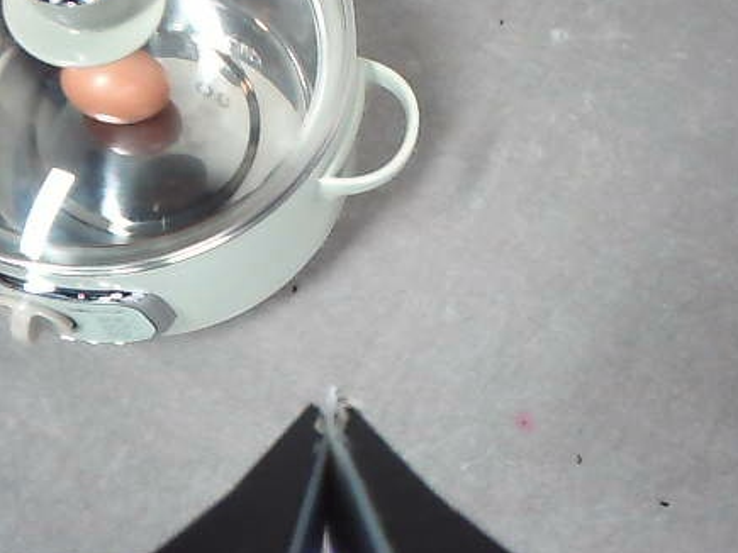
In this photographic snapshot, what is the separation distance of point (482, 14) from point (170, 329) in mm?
306

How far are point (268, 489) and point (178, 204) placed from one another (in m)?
0.380

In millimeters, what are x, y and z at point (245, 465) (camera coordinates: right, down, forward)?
(-71, 109, 437)

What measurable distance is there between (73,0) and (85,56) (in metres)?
0.025

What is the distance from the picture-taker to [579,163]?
19.85 inches

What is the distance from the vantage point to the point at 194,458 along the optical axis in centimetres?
43.6

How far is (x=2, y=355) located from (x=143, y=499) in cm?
12.0

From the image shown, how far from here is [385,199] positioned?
48.8cm

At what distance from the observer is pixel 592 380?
1.526 feet

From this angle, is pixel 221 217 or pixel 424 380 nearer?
pixel 221 217

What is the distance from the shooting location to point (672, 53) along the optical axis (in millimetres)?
532

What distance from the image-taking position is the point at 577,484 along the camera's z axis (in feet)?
1.469

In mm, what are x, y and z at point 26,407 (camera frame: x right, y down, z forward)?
(-198, 76, 436)

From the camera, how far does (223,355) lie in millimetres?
453

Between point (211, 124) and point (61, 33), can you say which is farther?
point (211, 124)

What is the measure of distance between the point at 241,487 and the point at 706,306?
1.467 ft

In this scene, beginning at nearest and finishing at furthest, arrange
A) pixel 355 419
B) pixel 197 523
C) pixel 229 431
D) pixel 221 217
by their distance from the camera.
pixel 197 523 < pixel 355 419 < pixel 221 217 < pixel 229 431

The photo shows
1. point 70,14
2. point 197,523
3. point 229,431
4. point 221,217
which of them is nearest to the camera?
point 197,523

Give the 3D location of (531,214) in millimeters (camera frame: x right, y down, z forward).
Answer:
(104, -40, 493)

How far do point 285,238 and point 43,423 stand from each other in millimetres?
189

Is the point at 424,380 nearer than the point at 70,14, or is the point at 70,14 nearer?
the point at 70,14

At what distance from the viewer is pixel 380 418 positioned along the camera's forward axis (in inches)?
17.72

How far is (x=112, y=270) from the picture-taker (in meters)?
0.329
